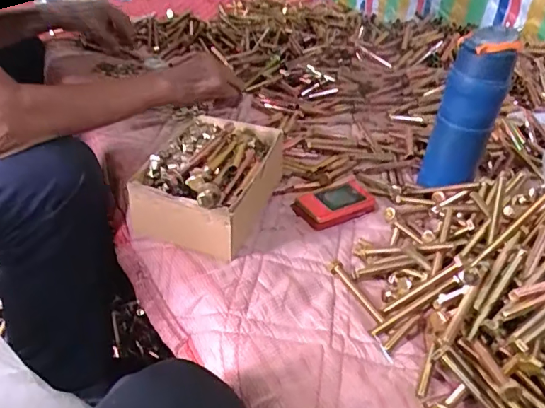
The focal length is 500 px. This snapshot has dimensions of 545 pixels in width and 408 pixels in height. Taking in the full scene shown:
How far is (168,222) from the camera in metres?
0.564

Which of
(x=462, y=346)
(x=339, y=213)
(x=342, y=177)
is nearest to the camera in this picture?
(x=462, y=346)

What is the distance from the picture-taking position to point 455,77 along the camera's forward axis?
643 mm

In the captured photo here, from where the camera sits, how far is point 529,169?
32.13 inches

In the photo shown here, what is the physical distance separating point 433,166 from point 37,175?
0.525 metres

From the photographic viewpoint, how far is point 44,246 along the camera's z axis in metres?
0.670

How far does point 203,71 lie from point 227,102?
7.0cm

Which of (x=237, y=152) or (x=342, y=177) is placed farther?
(x=342, y=177)

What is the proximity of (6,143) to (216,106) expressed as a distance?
33.4 cm

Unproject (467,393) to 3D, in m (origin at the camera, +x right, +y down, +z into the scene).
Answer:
(0.172, 0.167, 0.447)

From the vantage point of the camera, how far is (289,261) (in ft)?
1.886

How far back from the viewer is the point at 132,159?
72.9cm

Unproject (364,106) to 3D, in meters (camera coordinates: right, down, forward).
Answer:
(0.175, -0.185, 0.952)

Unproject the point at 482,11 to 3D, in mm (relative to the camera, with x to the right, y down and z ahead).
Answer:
(517, -475, 1238)

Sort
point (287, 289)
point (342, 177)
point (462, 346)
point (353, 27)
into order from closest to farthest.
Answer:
1. point (462, 346)
2. point (287, 289)
3. point (342, 177)
4. point (353, 27)

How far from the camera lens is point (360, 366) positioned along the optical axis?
1.522 ft

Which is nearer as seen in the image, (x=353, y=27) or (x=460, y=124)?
(x=460, y=124)

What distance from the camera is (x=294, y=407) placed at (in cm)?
42.6

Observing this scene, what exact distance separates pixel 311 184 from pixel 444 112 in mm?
202

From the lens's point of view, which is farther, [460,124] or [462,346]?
[460,124]

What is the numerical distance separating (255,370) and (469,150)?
1.455 ft

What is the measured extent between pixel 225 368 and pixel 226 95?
0.447 meters

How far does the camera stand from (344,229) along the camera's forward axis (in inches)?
25.40
